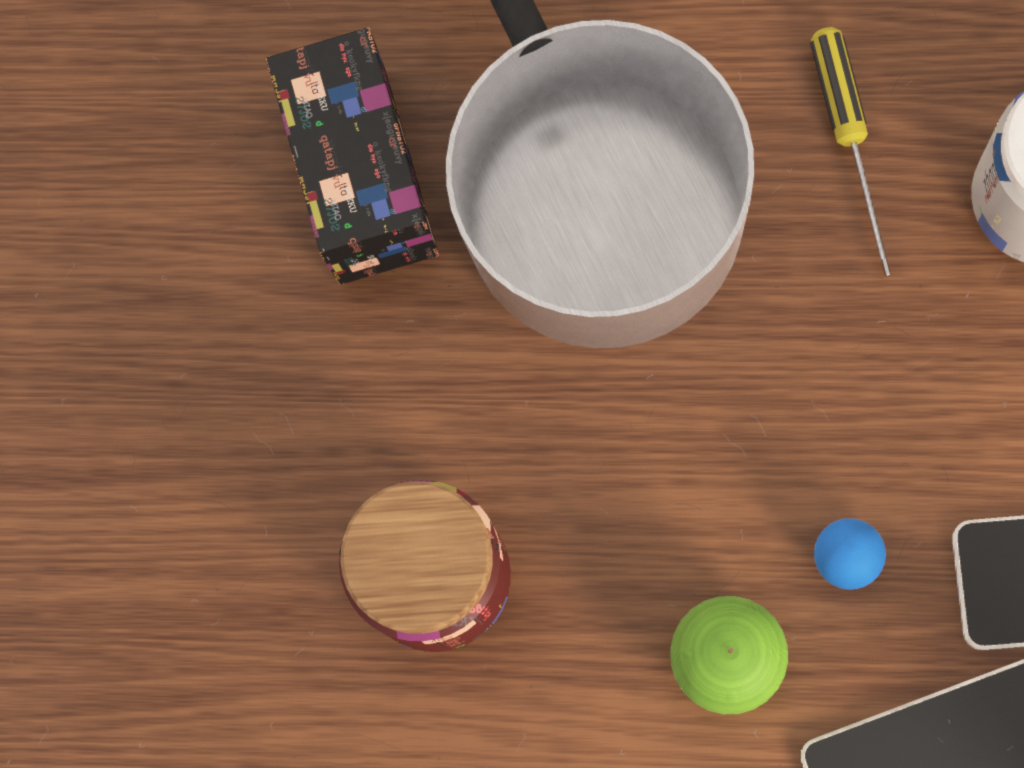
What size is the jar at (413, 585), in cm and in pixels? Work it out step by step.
Physical span: about 8.4 cm
Edges: (384, 633), (468, 496)
Span in pixels = sqrt((468 - 384)^2 + (633 - 496)^2) = 161 px
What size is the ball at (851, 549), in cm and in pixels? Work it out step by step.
Physical span: about 3.9 cm
Edges: (834, 585), (865, 522)
Span in pixels = sqrt((865 - 834)^2 + (585 - 522)^2) = 70 px
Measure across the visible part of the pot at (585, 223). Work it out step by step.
Physical span: about 18.5 cm
Edges: (558, 340), (634, 23)
Span in pixels = sqrt((634 - 558)^2 + (340 - 23)^2) = 326 px
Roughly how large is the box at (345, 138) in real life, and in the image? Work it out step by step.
Physical span: about 13.9 cm
Edges: (318, 42), (384, 271)
Span in pixels = sqrt((384 - 318)^2 + (271 - 42)^2) = 238 px
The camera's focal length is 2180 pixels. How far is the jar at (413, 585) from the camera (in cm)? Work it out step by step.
Distance from the camera = focal length * physical span / span in pixels = 2180 * 8.4 / 161 = 113.7 cm
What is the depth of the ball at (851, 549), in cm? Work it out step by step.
Distance from the camera = focal length * physical span / span in pixels = 2180 * 3.9 / 70 = 121.5 cm
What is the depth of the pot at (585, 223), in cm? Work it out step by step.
Distance from the camera = focal length * physical span / span in pixels = 2180 * 18.5 / 326 = 123.7 cm
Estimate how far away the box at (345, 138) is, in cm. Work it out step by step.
Distance from the camera = focal length * physical span / span in pixels = 2180 * 13.9 / 238 = 127.3 cm
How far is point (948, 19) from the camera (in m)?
1.302
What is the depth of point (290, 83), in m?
1.240
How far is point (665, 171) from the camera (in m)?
1.292
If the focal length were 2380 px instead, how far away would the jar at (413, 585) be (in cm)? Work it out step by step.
Distance from the camera = focal length * physical span / span in pixels = 2380 * 8.4 / 161 = 124.2 cm
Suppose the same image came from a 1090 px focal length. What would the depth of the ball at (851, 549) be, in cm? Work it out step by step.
Distance from the camera = focal length * physical span / span in pixels = 1090 * 3.9 / 70 = 60.7 cm
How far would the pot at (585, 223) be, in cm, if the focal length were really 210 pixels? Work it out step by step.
Distance from the camera = focal length * physical span / span in pixels = 210 * 18.5 / 326 = 11.9 cm
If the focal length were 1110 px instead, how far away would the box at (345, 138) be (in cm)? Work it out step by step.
Distance from the camera = focal length * physical span / span in pixels = 1110 * 13.9 / 238 = 64.8 cm
